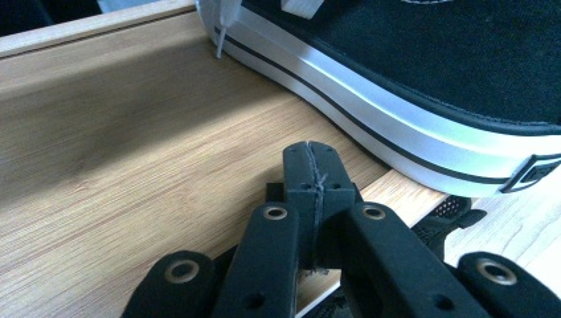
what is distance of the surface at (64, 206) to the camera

Roughly 10.7 centimeters.

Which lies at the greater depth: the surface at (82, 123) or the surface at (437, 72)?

The farther one is the surface at (82, 123).

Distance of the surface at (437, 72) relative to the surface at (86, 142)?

It comes to 14.3 centimeters.

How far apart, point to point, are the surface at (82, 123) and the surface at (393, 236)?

I'd say 14.3 centimeters.

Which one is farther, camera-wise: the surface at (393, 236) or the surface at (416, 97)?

I'd go with the surface at (416, 97).

